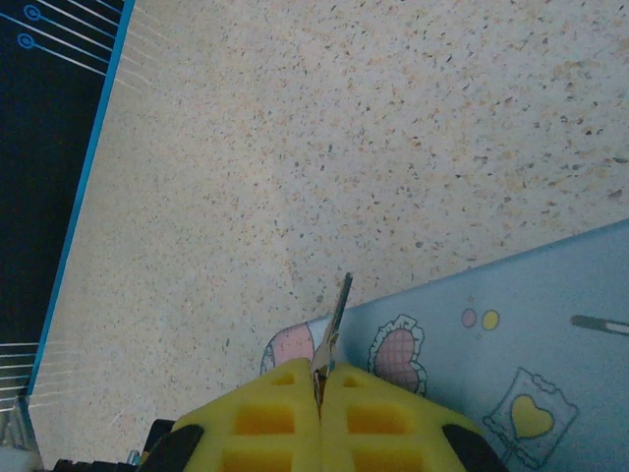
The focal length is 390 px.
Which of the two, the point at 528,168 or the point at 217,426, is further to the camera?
the point at 528,168

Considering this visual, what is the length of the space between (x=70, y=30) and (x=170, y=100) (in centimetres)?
29.4

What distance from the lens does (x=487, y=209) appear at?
15.3cm

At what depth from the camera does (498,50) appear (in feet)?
0.523

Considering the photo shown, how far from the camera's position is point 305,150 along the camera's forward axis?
0.760 feet

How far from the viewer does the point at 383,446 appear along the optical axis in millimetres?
61

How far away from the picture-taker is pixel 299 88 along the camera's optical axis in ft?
0.801

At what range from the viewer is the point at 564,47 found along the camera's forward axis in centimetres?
14.3

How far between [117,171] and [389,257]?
1.271 feet

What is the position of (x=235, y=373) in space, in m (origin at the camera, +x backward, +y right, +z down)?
(-0.244, -0.051, 0.085)

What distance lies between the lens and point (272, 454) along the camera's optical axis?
0.060m

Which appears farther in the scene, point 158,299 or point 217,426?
point 158,299

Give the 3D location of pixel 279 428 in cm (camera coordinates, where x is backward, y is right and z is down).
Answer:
(-7.4, -0.7, 3.6)

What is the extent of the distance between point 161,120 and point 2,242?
13.87 inches

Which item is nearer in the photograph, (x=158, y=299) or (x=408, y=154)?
(x=408, y=154)

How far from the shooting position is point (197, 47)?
0.354m

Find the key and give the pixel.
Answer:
[335,320]

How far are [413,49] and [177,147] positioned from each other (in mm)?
238
